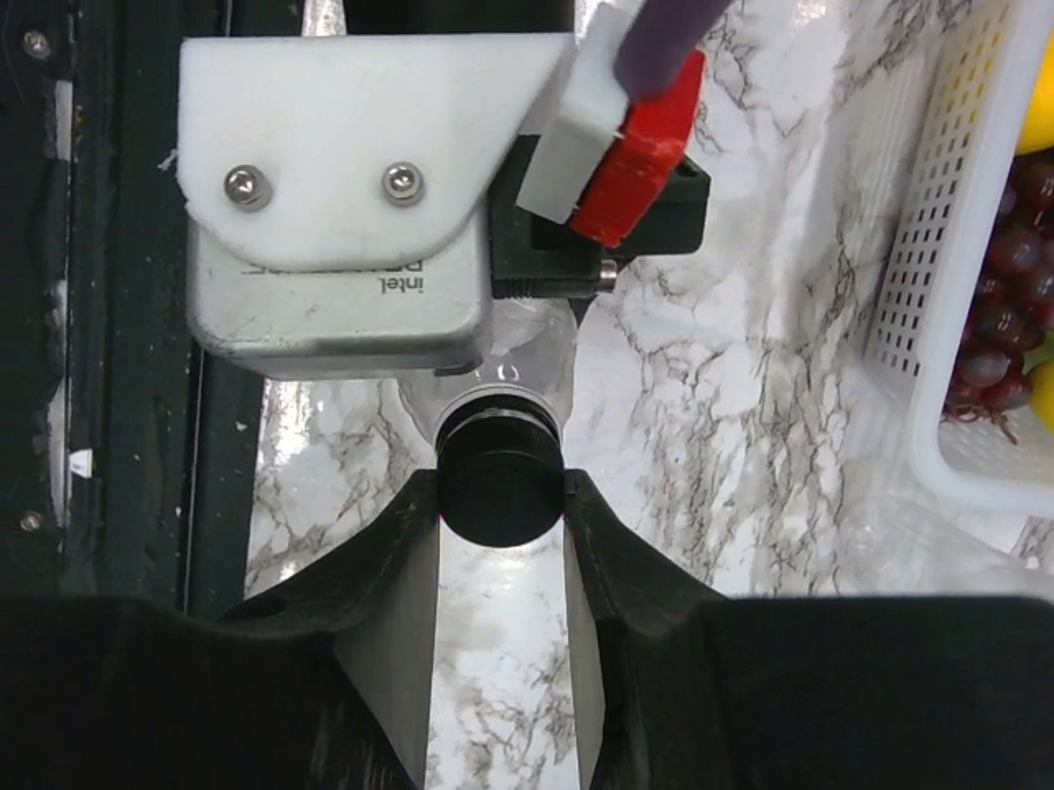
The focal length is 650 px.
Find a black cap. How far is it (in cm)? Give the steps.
Location: (499, 443)
Edge pixels: (498, 397), (503, 547)
Size in the image = sqrt((503 - 498)^2 + (547 - 397)^2) = 150 px
Actual size: about 3.5 cm
Depth = focal length * actual size / size in the image = 650 * 3.5 / 150 = 15.2 cm
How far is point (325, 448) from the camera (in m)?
0.36
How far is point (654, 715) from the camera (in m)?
0.05
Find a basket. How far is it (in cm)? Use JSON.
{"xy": [967, 464], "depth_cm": 29.2}
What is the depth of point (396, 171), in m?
0.08
